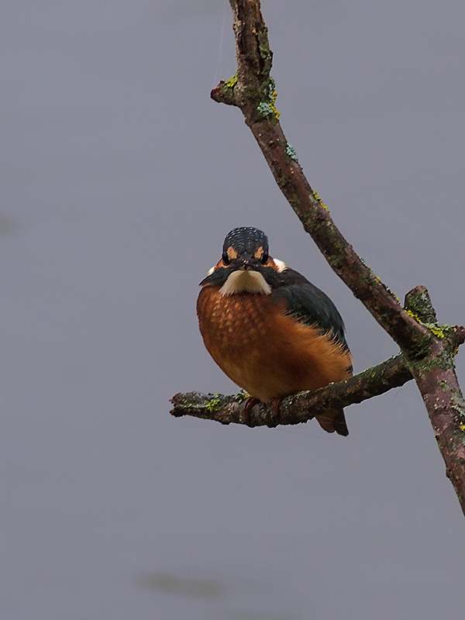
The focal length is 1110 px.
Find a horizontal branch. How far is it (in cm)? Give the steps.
Position in the image: (298, 401)
Edges: (173, 415), (410, 377)
Span in pixels = √((410 - 173)² + (415 - 377)²) = 240 px
Physical span ≈ 11.3 cm
Distance = focal length · physical span / span in pixels = 1110 · 11.3 / 240 = 52.3 cm
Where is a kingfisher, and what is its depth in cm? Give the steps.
Position in the image: (271, 325)
Edges: (222, 254), (347, 434)
Span in pixels = √((347 - 222)² + (434 - 254)²) = 219 px
Physical span ≈ 11.1 cm
Distance = focal length · physical span / span in pixels = 1110 · 11.1 / 219 = 56.3 cm
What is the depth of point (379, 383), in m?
0.448
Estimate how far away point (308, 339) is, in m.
0.562
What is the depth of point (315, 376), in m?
0.565
